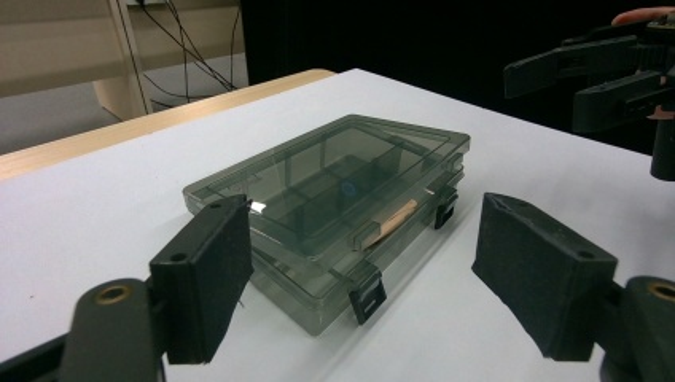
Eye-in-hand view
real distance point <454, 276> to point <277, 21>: 125 centimeters
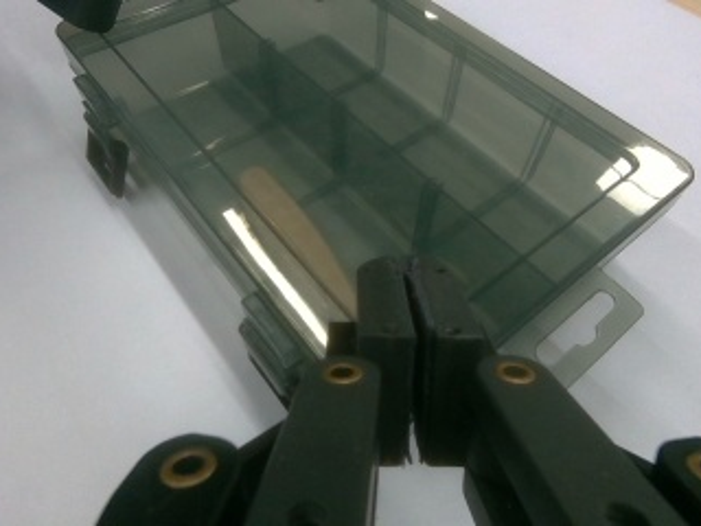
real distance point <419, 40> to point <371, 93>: 3 centimeters
